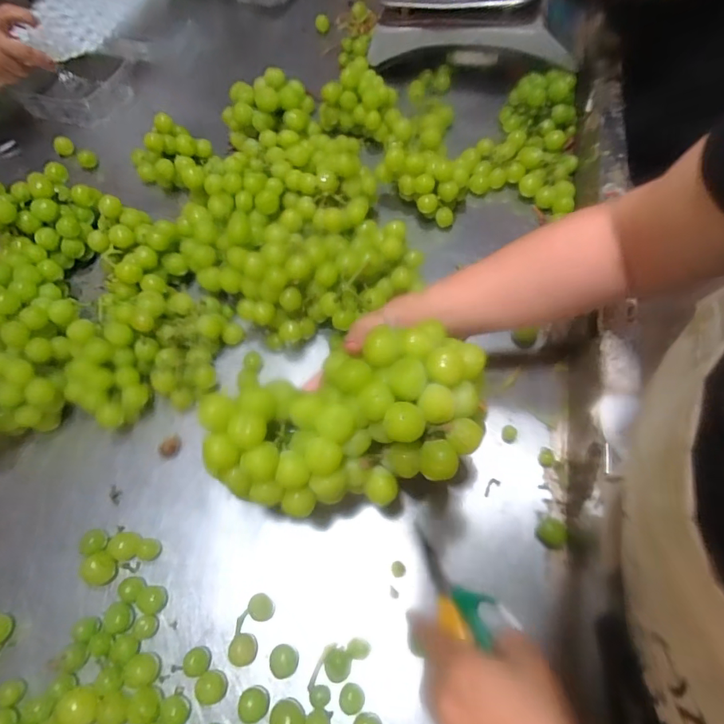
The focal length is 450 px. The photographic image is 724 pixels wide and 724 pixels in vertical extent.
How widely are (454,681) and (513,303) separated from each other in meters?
0.280

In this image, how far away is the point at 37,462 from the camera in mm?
479

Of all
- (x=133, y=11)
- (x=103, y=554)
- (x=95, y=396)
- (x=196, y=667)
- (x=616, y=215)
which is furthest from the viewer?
(x=133, y=11)

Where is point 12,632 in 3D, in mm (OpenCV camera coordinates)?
(-313, 243, 400)

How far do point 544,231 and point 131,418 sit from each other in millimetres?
443

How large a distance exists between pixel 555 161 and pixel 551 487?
430 mm

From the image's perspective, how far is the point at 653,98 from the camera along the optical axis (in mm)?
650

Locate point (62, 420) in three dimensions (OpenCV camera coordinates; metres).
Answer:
(-0.331, 0.065, 0.493)

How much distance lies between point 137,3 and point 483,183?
687 millimetres

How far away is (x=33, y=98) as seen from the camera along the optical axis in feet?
2.225

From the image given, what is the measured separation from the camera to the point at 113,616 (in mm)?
392

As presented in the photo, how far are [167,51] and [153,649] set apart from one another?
0.927 m

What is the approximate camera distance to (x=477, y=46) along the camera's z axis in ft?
2.223

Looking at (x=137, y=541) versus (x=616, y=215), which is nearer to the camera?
(x=616, y=215)

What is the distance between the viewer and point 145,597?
40.3cm

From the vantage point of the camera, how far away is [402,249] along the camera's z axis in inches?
19.72

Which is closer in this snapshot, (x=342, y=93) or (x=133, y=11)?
(x=342, y=93)

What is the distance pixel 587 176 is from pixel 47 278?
0.659 m

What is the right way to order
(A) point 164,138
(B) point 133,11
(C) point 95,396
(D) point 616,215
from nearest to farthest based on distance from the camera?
(D) point 616,215, (C) point 95,396, (A) point 164,138, (B) point 133,11

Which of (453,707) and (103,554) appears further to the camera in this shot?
(103,554)

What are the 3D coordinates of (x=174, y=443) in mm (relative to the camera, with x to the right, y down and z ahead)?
(-192, 83, 456)

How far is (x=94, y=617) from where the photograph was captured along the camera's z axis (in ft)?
1.308

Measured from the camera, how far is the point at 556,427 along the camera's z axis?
47.2 centimetres
